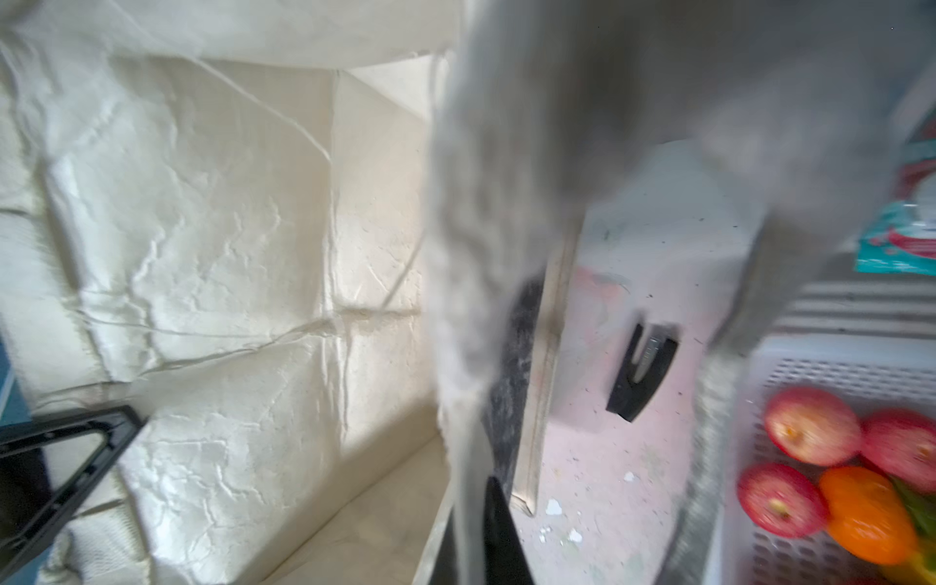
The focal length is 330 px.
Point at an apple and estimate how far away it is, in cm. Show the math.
Location: (785, 504)
Edges: (757, 525), (805, 477)
Span in the image = sqrt((805 - 757)**2 + (525 - 477)**2) = 68 px
Actual span ~ 5.6 cm
Distance = focal length * actual span / span in the image = 330 * 5.6 / 68 = 27.2 cm
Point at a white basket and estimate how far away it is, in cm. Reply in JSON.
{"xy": [836, 364], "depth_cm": 25.7}
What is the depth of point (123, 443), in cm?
16.4
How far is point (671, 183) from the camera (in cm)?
43.6
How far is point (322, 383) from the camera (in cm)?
23.6
